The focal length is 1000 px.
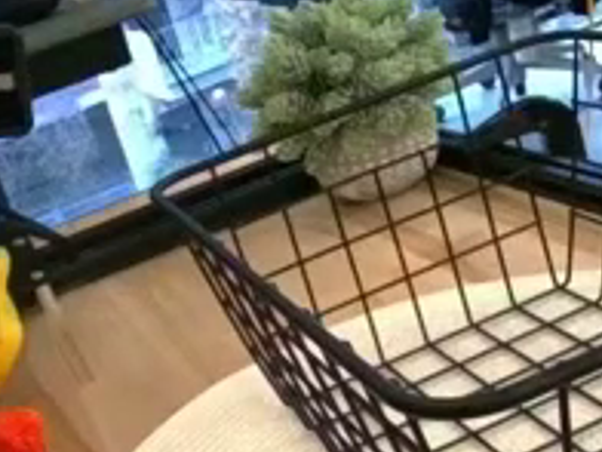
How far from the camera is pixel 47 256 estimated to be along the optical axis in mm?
772

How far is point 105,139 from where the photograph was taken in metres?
3.091

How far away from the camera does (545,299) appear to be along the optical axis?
1.727ft

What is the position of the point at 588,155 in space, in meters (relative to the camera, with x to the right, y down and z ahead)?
(0.198, -0.047, 0.721)

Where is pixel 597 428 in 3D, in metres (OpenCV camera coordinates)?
(0.120, 0.084, 0.409)

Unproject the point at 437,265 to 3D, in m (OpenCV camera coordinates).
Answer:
(0.077, 0.024, 0.583)

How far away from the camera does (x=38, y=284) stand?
734 millimetres

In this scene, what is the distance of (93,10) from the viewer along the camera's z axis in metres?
1.213

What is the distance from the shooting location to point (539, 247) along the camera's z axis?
1.943 feet

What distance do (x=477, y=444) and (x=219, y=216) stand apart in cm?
40.4

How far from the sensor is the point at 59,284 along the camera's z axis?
0.748m

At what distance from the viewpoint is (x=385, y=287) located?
568 mm

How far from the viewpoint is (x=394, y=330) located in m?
0.541
